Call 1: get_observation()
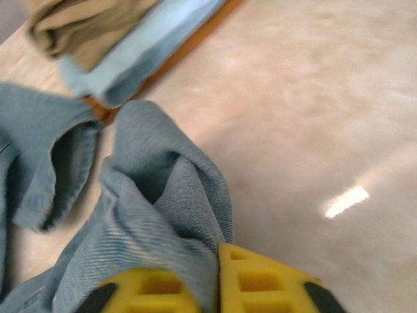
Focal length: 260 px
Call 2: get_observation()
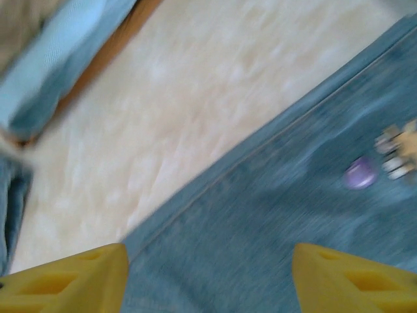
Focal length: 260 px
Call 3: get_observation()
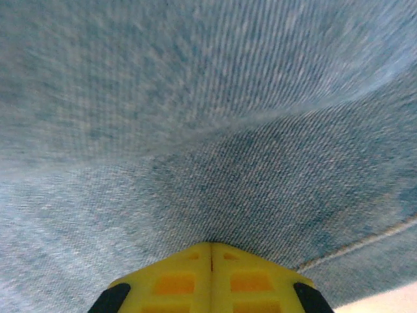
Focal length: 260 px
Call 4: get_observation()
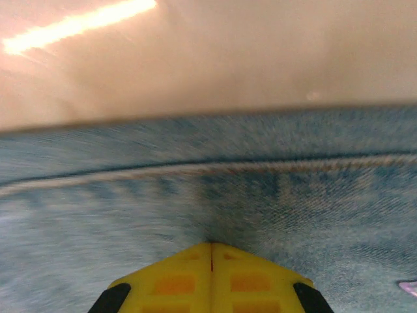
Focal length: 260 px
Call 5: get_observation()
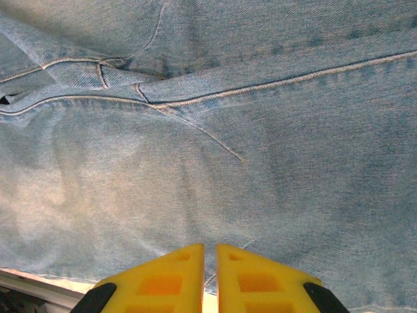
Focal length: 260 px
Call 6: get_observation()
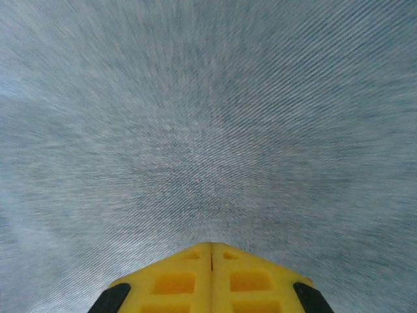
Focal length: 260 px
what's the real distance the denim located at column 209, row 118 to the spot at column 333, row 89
~47 mm
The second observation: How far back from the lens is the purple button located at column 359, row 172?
That's 209 mm.
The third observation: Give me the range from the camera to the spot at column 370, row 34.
61 mm.
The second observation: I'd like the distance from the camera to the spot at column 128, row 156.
About 258 mm from the camera.
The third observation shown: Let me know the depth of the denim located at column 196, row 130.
About 78 mm.
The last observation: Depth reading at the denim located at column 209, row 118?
Close to 106 mm.
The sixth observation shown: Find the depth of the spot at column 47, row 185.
146 mm or so.
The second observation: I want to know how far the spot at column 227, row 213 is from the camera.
I'd say 230 mm.
